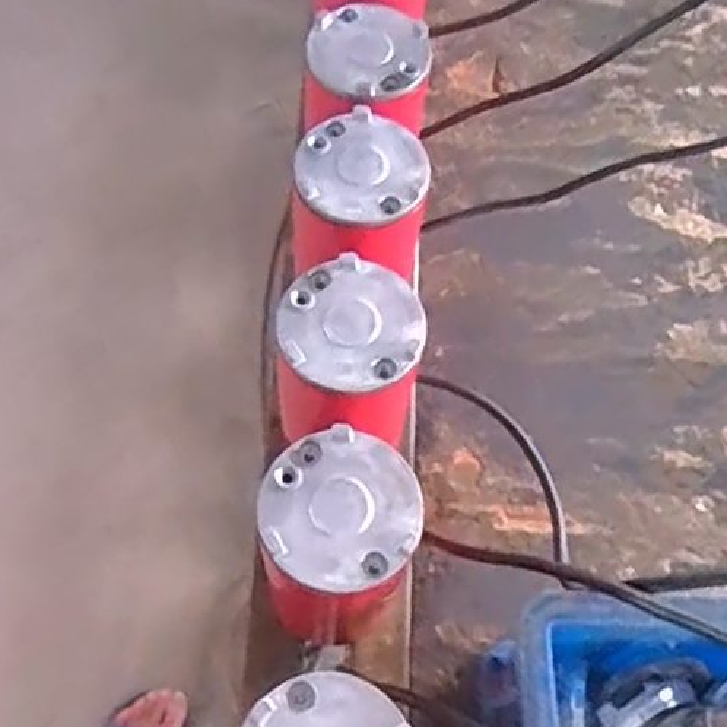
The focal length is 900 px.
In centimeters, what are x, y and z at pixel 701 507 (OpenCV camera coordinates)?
(22.5, 9.5, 60.3)

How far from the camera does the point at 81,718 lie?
125.6 centimetres

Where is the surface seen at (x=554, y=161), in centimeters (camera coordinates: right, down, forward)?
(15.6, -16.6, 72.7)

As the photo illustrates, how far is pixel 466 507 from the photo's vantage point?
0.597m

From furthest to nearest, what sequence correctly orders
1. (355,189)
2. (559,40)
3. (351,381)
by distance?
1. (559,40)
2. (355,189)
3. (351,381)

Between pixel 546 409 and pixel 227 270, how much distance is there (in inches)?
39.87

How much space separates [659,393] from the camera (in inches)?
25.08

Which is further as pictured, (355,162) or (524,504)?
(524,504)

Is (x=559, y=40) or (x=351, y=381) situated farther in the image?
(x=559, y=40)

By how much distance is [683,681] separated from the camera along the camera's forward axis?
1.579 feet

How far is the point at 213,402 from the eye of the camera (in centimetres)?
150.8

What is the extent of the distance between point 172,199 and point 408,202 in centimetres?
114.9

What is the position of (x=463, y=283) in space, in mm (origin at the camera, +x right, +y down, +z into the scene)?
(75, -60, 671)

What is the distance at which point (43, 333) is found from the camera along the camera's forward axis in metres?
1.557

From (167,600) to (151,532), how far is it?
121 millimetres

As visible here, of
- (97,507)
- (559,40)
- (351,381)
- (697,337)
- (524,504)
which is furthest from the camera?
(97,507)

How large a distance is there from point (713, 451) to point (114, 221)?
4.036ft

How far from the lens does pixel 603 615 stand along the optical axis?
429 mm

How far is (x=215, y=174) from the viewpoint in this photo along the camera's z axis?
62.32 inches

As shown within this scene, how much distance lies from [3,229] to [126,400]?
40.6 centimetres

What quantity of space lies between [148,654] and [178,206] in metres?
0.745

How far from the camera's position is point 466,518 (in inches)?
23.45

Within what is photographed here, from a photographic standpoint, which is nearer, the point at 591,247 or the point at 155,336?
the point at 591,247
